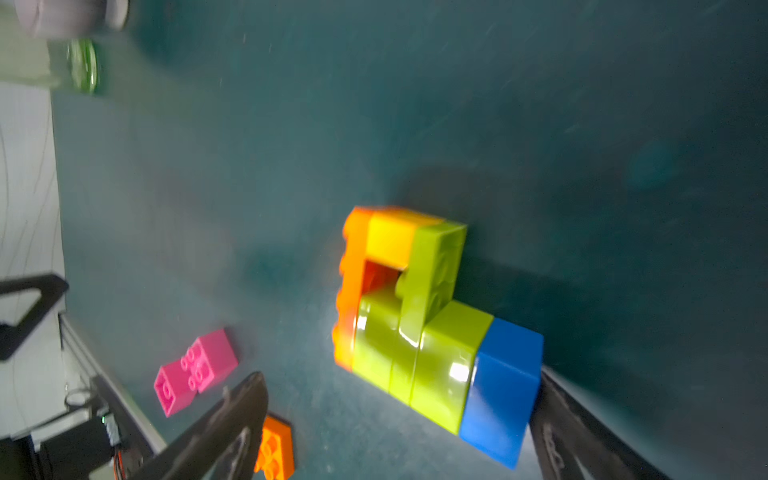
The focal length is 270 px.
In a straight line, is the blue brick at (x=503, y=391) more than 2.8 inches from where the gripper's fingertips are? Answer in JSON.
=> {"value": false}
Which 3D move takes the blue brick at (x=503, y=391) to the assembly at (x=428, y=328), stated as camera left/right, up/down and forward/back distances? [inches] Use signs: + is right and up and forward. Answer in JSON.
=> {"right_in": -0.8, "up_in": 0.6, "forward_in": 0.5}
